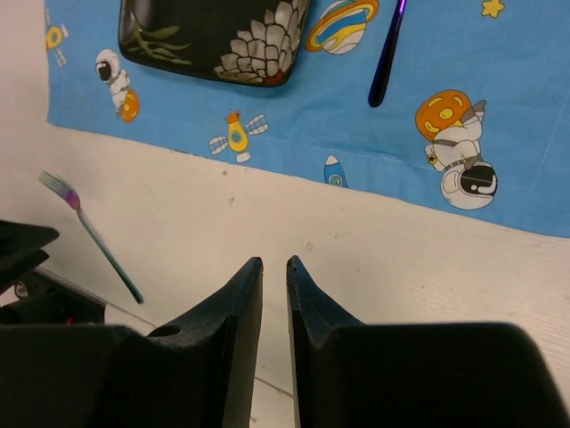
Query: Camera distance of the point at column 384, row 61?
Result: Approximately 25.2 cm.
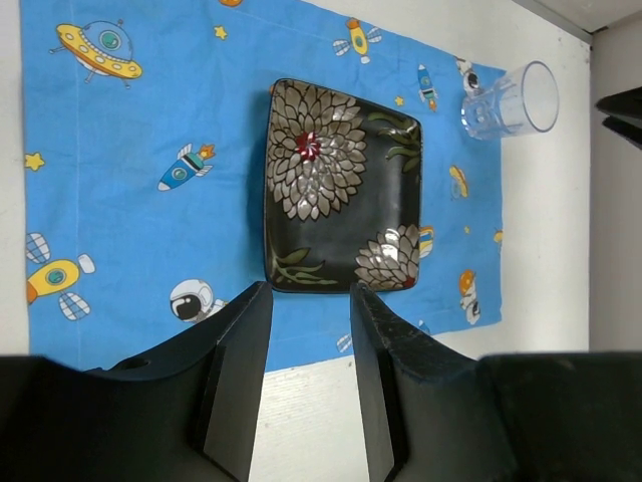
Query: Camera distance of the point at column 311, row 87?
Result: Approximately 36.1 cm.
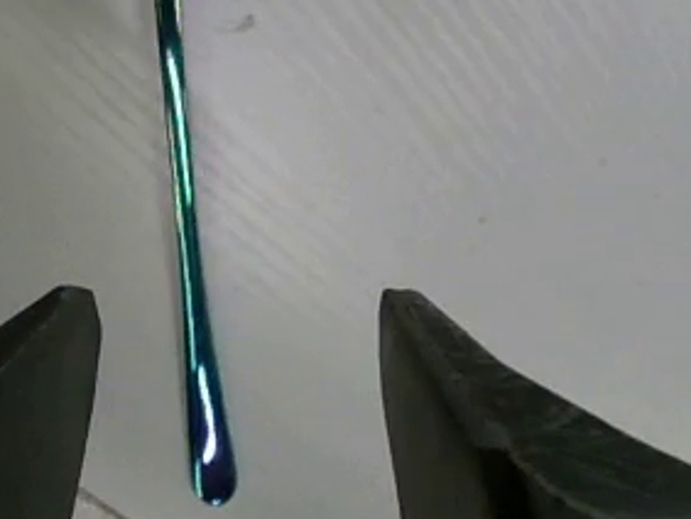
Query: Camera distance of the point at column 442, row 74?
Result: Approximately 19.5 cm.
